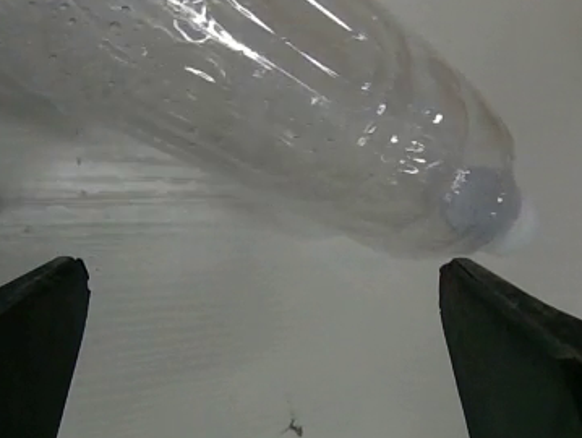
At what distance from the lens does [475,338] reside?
12.5cm

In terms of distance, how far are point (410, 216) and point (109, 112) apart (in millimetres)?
148

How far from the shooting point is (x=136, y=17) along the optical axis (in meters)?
0.174

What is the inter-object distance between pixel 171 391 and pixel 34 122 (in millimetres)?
107

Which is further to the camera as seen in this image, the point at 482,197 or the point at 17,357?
the point at 482,197

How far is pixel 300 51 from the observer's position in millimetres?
213

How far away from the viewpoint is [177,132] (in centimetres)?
19.3

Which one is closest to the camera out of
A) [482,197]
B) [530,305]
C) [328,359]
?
[530,305]

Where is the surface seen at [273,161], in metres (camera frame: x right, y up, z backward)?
(-0.006, 0.020, -0.220)

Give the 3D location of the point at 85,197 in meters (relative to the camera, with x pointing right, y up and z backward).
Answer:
(-0.059, 0.006, -0.182)

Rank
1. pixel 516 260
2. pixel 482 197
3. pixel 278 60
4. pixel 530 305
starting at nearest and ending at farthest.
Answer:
pixel 530 305 < pixel 278 60 < pixel 482 197 < pixel 516 260

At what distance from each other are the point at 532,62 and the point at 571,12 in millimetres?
37

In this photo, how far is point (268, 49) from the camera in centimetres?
20.5

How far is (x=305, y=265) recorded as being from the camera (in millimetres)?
248

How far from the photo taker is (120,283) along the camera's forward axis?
0.198 m

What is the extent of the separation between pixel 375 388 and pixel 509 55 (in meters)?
0.167

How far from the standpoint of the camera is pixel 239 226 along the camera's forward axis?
0.722 feet

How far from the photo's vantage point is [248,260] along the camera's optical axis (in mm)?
228

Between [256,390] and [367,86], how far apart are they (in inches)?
4.94

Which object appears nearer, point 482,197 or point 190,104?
point 190,104

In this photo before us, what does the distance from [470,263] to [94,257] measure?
0.110 m

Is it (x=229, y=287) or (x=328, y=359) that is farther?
(x=328, y=359)

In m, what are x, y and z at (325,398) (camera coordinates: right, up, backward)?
(0.015, -0.079, -0.281)
